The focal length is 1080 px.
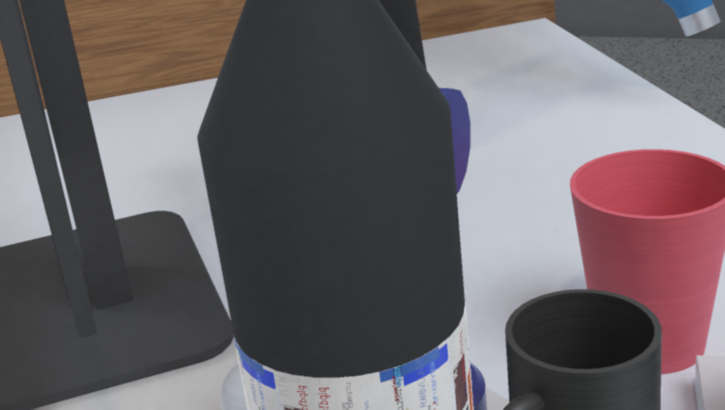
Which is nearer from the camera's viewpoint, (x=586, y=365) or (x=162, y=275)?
(x=586, y=365)

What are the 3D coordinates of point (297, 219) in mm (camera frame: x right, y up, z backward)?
(-21, -4, -343)

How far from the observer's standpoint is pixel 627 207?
2.096 ft

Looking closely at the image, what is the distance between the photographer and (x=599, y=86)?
1.02 meters

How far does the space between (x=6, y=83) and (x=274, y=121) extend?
0.85m

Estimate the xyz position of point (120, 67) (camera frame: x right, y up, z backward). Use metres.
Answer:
(-0.254, 0.145, -1.136)

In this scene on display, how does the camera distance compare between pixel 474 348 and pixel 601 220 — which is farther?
pixel 474 348

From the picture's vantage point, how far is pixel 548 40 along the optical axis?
3.814ft

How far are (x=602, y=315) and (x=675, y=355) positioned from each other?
126mm

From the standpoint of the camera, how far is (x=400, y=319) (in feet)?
1.20

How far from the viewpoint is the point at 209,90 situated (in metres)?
1.13

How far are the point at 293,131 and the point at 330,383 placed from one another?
0.299 ft

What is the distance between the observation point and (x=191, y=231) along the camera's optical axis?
83.8 cm

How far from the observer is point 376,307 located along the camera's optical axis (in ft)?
1.18

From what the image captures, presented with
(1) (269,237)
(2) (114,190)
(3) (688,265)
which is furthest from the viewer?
(2) (114,190)

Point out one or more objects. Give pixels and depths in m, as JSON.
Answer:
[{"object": "cup", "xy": [656, 246], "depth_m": 0.562}]

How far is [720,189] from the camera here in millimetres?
600

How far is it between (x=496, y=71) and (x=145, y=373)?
564 mm
